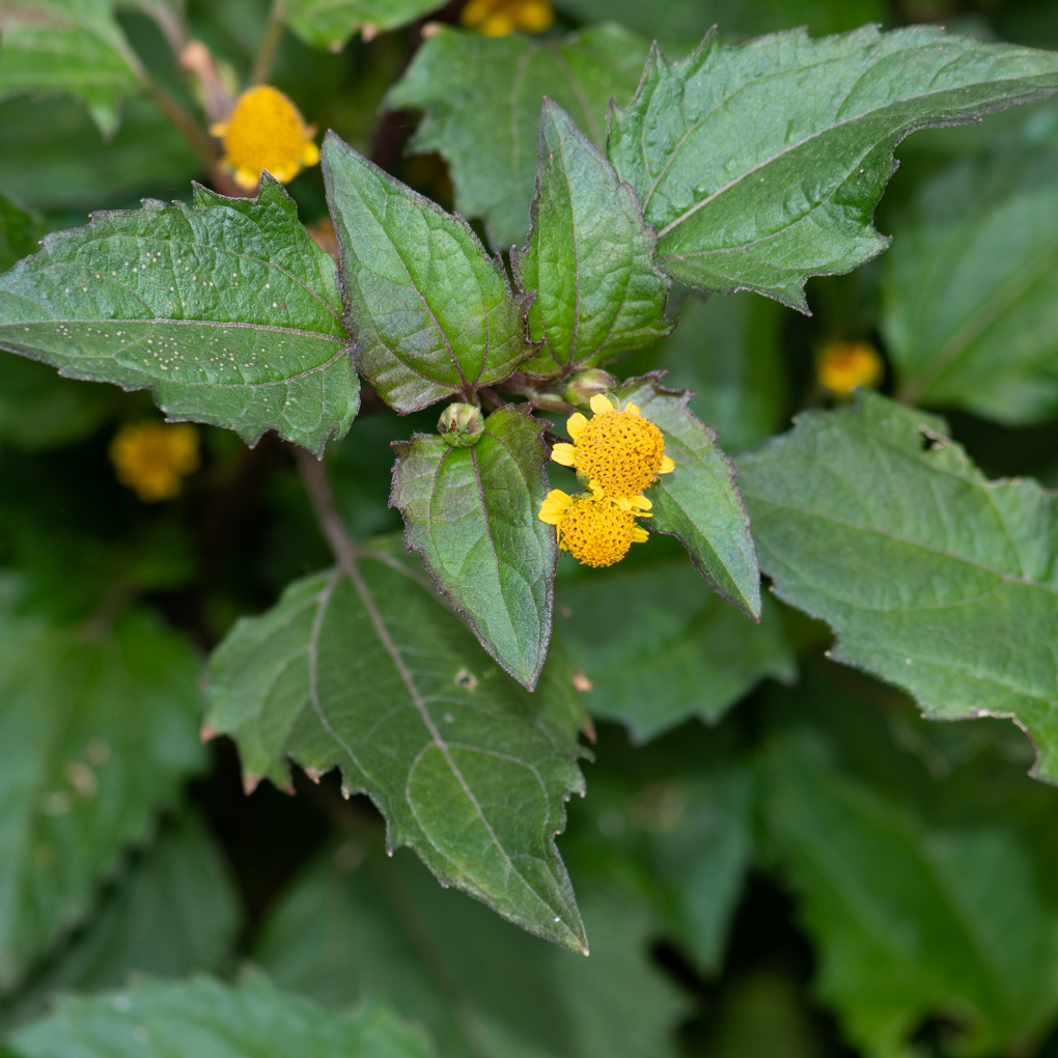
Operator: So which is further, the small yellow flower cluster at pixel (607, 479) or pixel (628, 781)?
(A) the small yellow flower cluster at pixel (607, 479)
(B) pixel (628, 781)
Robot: B
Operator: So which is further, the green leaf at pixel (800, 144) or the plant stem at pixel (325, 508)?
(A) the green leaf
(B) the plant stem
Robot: B
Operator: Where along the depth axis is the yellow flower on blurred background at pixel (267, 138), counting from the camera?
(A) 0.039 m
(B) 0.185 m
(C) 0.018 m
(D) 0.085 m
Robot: B
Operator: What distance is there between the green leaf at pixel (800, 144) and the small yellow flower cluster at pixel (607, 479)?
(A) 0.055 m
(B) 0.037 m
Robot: B
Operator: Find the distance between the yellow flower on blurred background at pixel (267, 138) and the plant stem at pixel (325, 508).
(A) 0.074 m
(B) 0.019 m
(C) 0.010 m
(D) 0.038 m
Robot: D
